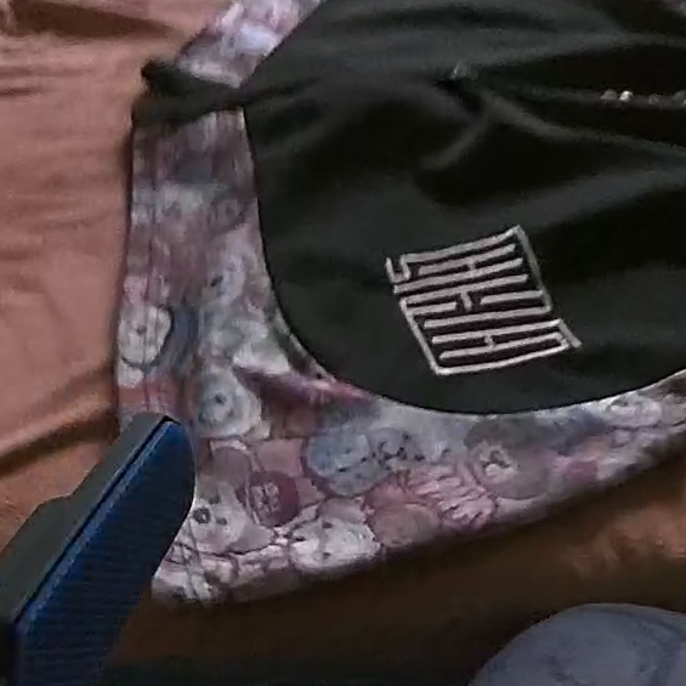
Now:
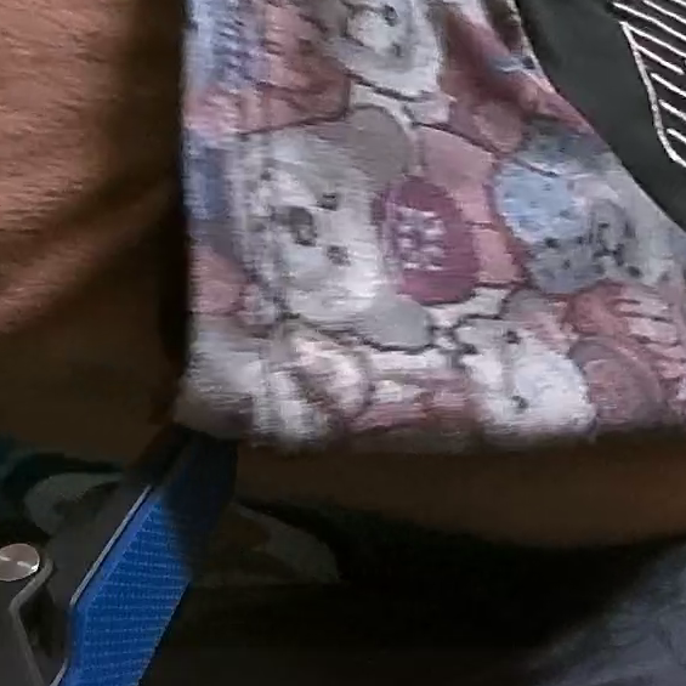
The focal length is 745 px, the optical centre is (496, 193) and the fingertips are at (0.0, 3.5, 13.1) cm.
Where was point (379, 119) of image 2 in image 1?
[229, 452]
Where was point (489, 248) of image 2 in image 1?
[305, 487]
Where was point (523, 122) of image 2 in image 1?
[316, 412]
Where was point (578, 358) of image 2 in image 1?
[372, 522]
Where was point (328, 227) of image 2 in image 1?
[216, 511]
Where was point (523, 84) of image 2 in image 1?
[309, 393]
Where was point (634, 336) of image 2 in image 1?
[420, 495]
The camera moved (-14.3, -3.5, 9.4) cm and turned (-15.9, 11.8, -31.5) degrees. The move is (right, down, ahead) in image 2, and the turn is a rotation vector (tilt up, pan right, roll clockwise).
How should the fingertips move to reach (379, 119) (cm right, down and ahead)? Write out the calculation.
Same point in image 1: (229, 452)
Lens distortion: too large to triangulate
Depth ~ 13.9 cm
Right of the camera = (x - centre x) * depth / focal length = (379 - 496) * 13.9 / 745 = -2.2 cm
Down from the camera = (y - centre y) * depth / focal length = (119 - 193) * 13.9 / 745 = -1.4 cm
From the fingertips = (right, down, depth) - fingertips = (-2.2, -1.4, 13.9) - (0.0, 3.5, 13.1) = (-2.2, -4.9, 0.8) cm
Would closing now pinch that exact spot? no
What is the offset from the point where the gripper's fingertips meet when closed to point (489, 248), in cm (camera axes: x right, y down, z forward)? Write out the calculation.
Same point in image 1: (305, 487)
Lens distortion: too large to triangulate
Depth ~ 14.3 cm
Right of the camera = (x - centre x) * depth / focal length = (489 - 496) * 14.3 / 745 = -0.1 cm
Down from the camera = (y - centre y) * depth / focal length = (248 - 193) * 14.3 / 745 = 1.1 cm
From the fingertips = (right, down, depth) - fingertips = (-0.1, 1.1, 14.3) - (0.0, 3.5, 13.1) = (-0.1, -2.4, 1.2) cm
Would closing now pinch that exact spot? no
